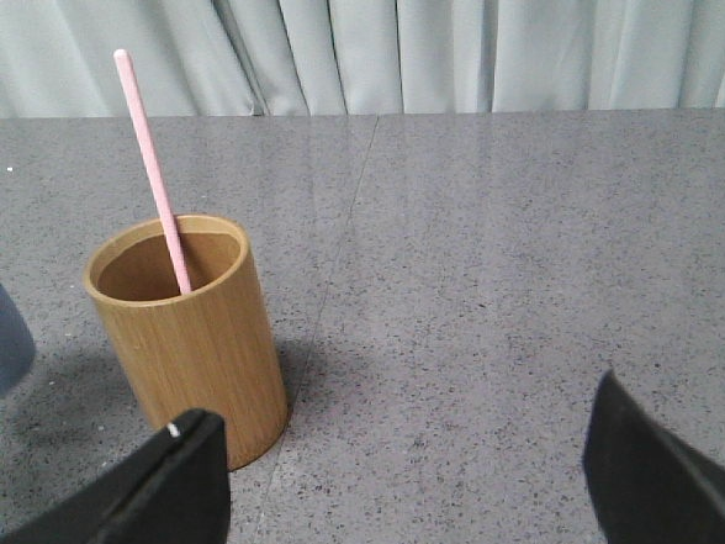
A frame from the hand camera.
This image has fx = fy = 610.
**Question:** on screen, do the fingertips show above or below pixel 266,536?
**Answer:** Above.

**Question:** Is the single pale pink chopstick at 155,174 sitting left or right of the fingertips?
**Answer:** Left.

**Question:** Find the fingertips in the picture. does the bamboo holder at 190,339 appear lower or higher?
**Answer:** Higher.

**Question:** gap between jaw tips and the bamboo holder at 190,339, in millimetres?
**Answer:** 207 mm.

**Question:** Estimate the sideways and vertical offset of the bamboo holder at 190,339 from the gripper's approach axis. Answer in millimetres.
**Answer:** Left: 102 mm / down: 60 mm.

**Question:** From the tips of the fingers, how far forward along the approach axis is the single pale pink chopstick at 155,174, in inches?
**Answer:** 9 in.

